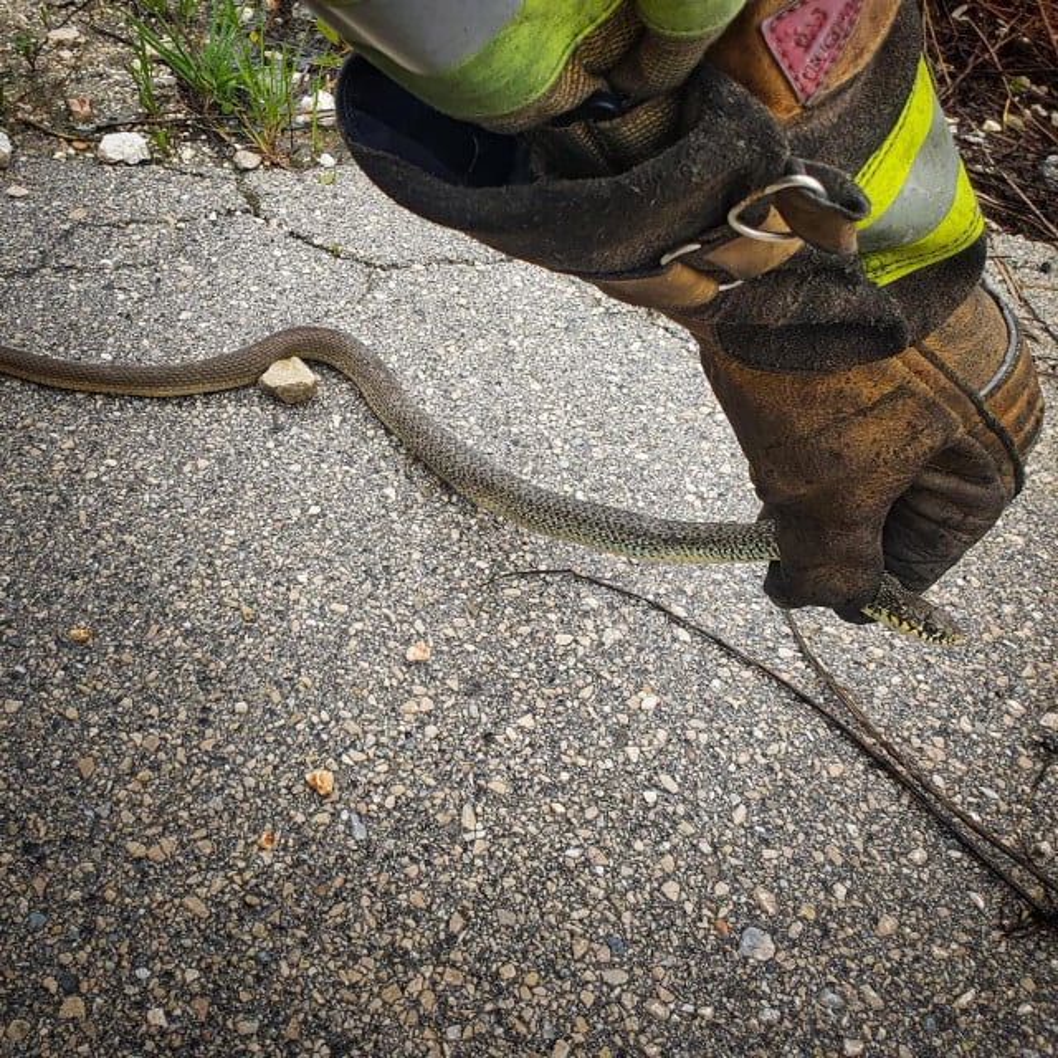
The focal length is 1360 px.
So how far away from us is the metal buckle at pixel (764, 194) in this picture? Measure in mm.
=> 559 mm
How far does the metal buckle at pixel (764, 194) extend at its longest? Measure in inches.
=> 1.5 in
